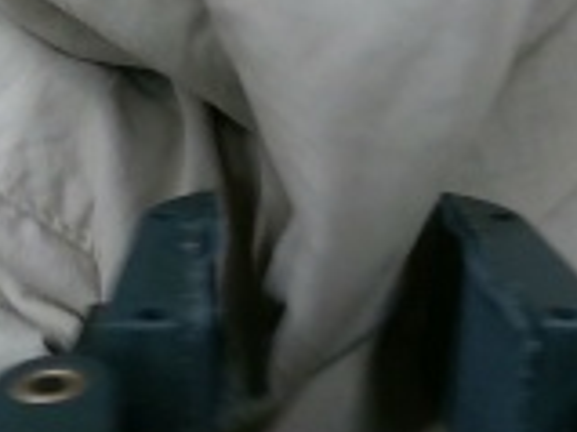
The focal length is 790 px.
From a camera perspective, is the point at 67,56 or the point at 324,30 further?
the point at 67,56

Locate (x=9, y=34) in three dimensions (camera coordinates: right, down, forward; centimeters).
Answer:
(-4.1, -2.6, 11.7)

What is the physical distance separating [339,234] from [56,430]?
0.141 ft

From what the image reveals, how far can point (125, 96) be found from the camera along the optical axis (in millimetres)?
114

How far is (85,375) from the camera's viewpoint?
7.2cm

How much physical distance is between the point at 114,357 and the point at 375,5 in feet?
0.162

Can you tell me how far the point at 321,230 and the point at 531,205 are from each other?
0.109 ft

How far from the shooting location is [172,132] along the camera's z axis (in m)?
0.112

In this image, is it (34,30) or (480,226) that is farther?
(34,30)

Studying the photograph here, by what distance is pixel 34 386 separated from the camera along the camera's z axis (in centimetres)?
7.2

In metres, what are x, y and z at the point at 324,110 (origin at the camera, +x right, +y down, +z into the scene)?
(0.004, -0.012, 0.092)

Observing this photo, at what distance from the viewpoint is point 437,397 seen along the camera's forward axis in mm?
95

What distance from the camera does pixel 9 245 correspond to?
0.339 feet

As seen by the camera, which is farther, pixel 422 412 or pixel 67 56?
pixel 67 56

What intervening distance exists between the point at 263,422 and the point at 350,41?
0.046 meters

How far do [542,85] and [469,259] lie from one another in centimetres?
3.7

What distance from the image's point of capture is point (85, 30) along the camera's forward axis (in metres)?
0.113

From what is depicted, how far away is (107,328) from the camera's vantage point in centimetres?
7.5

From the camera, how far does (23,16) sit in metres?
0.115

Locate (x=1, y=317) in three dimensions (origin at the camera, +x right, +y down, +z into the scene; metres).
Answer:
(-0.038, 0.014, 0.103)
